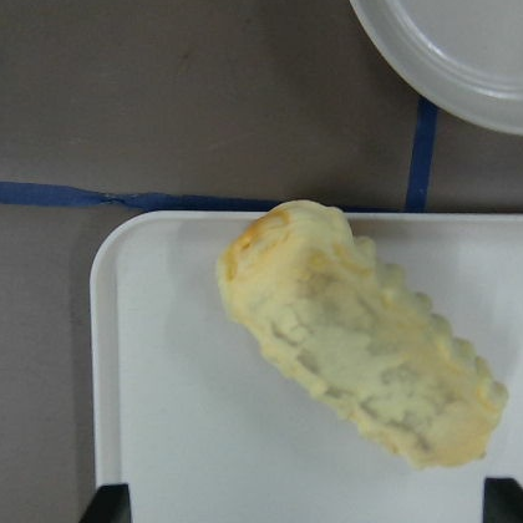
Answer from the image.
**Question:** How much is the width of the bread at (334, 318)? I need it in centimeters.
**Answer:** About 6.6 cm.

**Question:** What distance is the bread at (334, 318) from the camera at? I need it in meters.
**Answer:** About 0.240 m.

